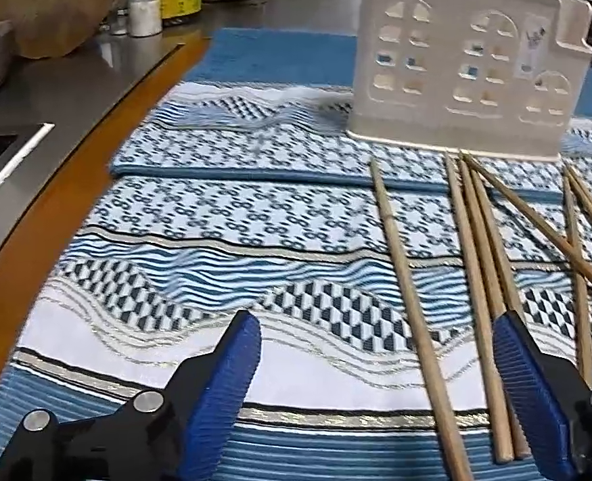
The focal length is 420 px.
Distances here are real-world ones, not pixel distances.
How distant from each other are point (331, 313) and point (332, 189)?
104mm

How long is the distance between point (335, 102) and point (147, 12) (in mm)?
480

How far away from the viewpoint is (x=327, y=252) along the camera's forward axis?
24.1 centimetres

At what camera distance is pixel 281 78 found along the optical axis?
0.43 m

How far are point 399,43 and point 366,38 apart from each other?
25 millimetres

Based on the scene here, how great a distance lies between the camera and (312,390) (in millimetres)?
177

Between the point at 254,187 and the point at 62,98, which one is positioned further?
the point at 62,98

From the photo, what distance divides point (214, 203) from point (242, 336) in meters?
0.17

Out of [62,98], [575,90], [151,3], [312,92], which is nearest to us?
[575,90]

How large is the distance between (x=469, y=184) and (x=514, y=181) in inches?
1.78

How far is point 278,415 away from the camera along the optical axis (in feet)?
0.56

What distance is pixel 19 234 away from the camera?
0.26 metres

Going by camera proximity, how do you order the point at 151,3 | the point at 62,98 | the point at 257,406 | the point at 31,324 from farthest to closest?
the point at 151,3, the point at 62,98, the point at 31,324, the point at 257,406

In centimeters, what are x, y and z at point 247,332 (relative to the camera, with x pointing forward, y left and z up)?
(11.3, 1.4, -2.5)

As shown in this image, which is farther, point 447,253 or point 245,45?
point 245,45

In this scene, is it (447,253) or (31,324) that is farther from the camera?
(447,253)

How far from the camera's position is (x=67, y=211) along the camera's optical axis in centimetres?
27.5

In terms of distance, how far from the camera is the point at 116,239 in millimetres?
250

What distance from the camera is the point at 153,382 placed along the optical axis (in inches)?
7.06

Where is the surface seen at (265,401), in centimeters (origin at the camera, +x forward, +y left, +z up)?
(17.4, 1.5, -7.0)

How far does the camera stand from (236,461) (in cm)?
15.4

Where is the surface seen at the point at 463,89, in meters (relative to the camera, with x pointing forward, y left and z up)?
(0.281, -0.123, 0.114)

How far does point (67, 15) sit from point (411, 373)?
0.72 metres
